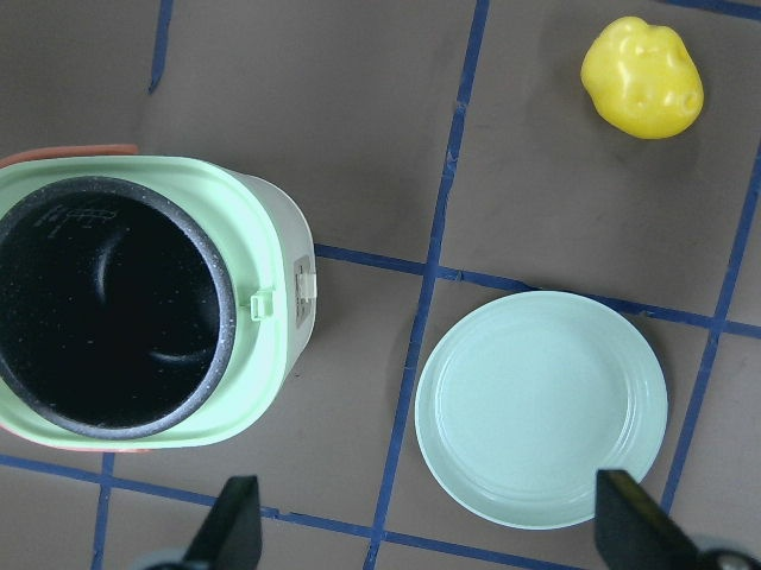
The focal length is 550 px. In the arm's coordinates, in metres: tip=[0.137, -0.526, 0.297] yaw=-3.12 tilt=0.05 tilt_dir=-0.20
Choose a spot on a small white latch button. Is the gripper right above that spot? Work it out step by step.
Small white latch button: pixel (304, 290)
Going straight down, the gripper lands at: (417, 324)
Gap right in the picture ≈ -0.074 m
Gap up in the picture ≈ 0.039 m
Picture right, in the arm's axes = (cos(yaw), sin(yaw)) = (cos(-3.12), sin(-3.12)) = (-1.000, -0.022)
Picture up, in the arm's axes = (-sin(yaw), cos(yaw)) = (0.022, -1.000)
Move = gap right × picture right + gap up × picture up = -0.074 × (-1.000, -0.022) + 0.039 × (0.022, -1.000) = (0.075, -0.037) m
New position = tip + move = (0.137, -0.526) + (0.075, -0.037) = (0.212, -0.563) m
Distance to move = √(0.075² + (-0.037)²) = 0.084 m
Lined up (within 0.02 m)? 0.084 ≥ 0.02, so no
